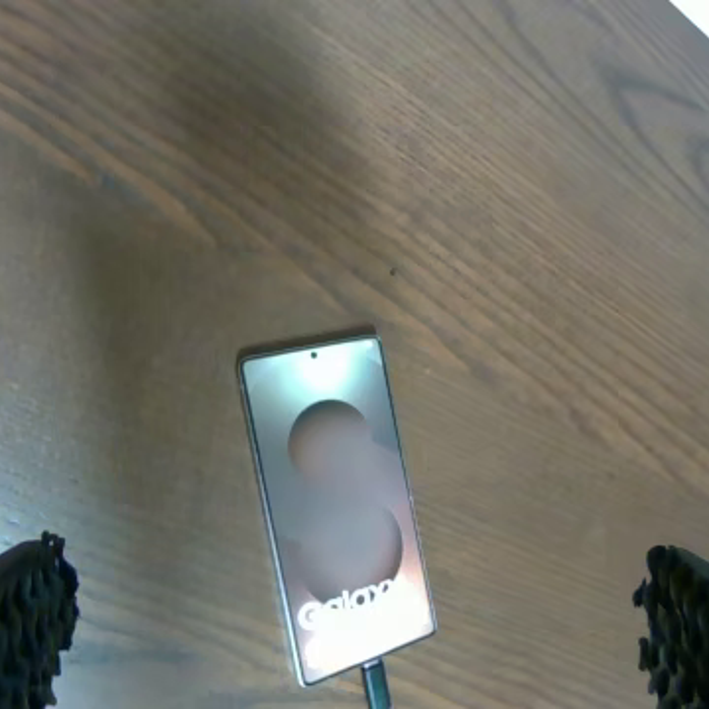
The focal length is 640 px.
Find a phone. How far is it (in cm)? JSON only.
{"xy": [355, 593], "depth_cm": 32.3}
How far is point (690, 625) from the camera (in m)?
0.091
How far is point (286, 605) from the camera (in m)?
0.311
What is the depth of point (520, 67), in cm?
42.4
